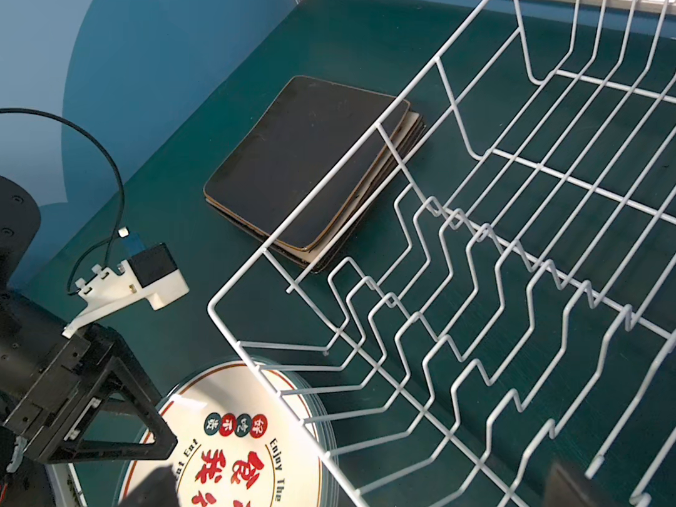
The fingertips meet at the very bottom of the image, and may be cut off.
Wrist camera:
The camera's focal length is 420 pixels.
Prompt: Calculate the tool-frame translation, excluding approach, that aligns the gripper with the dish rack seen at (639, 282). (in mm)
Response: right 215 millimetres / down 72 millimetres

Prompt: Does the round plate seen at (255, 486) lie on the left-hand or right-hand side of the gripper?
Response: left

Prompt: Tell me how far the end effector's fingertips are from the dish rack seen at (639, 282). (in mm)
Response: 311 millimetres

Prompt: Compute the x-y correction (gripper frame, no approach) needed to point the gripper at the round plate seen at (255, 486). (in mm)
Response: left 83 millimetres / down 237 millimetres

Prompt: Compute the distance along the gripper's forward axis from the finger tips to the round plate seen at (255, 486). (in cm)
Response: 17.4 centimetres

